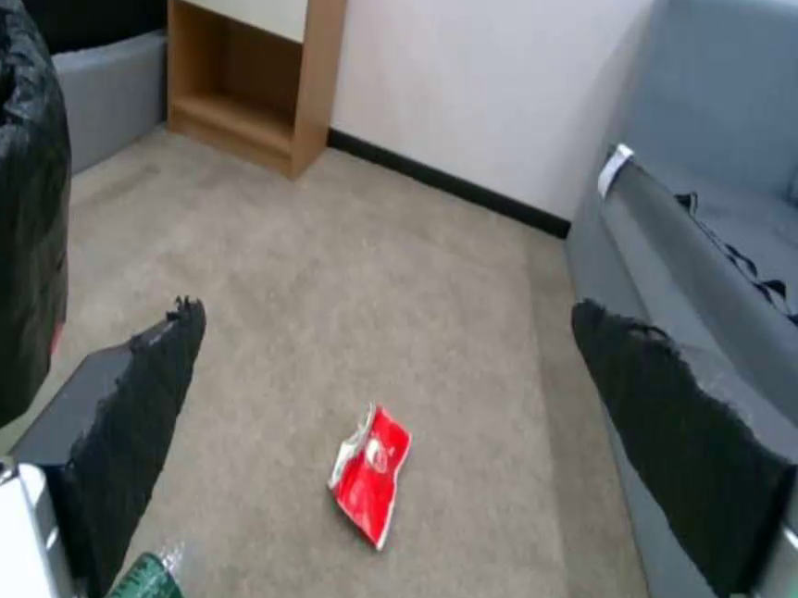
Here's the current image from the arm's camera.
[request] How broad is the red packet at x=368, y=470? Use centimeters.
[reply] 8.8 cm.
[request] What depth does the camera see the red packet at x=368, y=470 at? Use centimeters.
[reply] 58.5 cm.
